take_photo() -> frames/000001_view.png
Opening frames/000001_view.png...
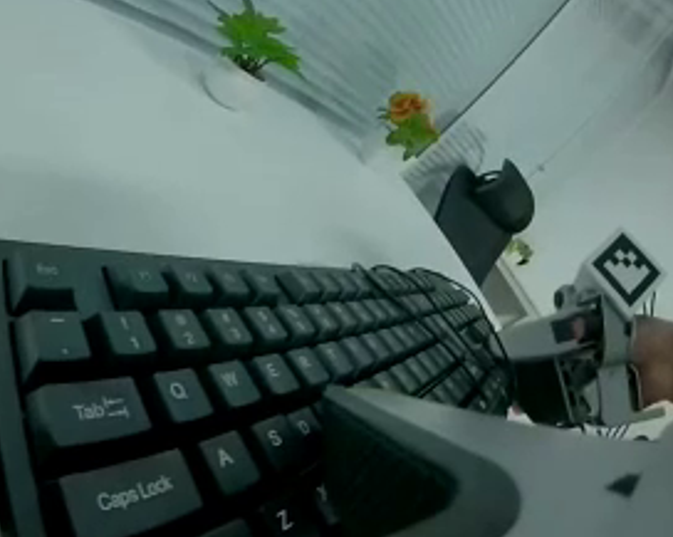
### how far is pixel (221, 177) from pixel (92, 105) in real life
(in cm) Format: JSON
{"estimate_cm": 11.6}

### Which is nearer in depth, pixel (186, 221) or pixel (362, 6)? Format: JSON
{"estimate": "pixel (186, 221)"}

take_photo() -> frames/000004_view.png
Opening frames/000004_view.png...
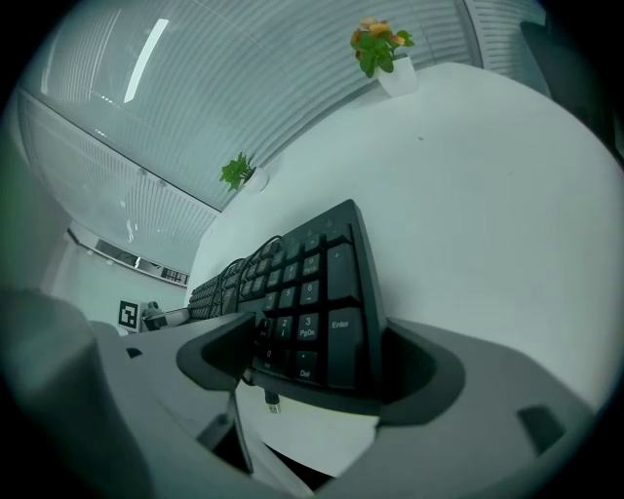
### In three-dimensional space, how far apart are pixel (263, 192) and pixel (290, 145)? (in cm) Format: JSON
{"estimate_cm": 16.0}

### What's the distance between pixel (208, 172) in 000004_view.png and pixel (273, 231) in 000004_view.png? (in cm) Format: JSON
{"estimate_cm": 42.1}

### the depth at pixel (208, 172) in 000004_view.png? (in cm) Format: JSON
{"estimate_cm": 41.8}

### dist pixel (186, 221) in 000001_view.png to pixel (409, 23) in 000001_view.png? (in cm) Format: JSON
{"estimate_cm": 61.8}

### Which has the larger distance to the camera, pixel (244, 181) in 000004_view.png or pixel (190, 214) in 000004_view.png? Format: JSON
{"estimate": "pixel (190, 214) in 000004_view.png"}

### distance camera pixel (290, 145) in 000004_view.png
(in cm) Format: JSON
{"estimate_cm": 35.4}

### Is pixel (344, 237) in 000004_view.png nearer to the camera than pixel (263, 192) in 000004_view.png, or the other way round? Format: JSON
{"estimate": "pixel (344, 237) in 000004_view.png"}

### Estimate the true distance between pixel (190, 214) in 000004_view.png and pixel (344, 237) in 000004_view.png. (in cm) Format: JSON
{"estimate_cm": 71.7}

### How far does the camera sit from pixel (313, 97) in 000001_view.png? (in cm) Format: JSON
{"estimate_cm": 65.3}

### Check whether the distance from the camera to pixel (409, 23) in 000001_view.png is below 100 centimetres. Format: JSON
{"estimate": true}

